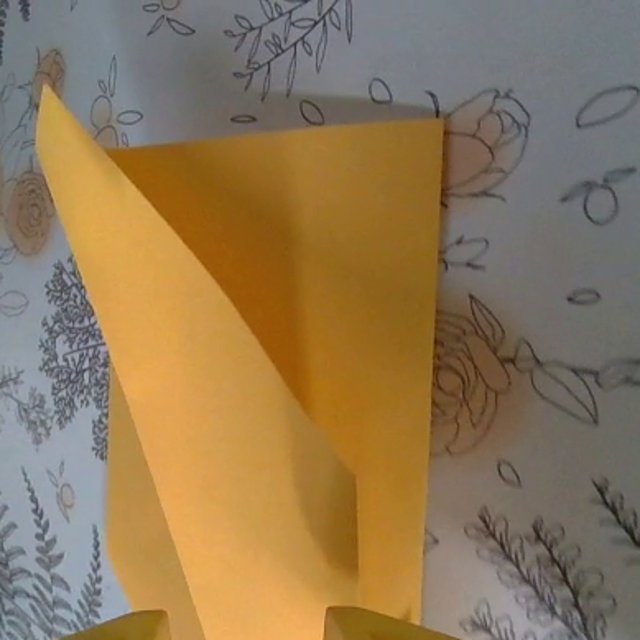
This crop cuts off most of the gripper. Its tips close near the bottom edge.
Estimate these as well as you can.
Prompt: how much sideways and how much vertical for the gripper to target the plane at [252, 379]
Reply in plain English.
Response: The planar move that aligns the end effector with the plane at [252, 379] is 0.0 in right and 1.1 in up.

Prompt: Is the plane at [252, 379] beyond where the jaws end up after a 2 in advance along their pointing direction?
Response: Nope.

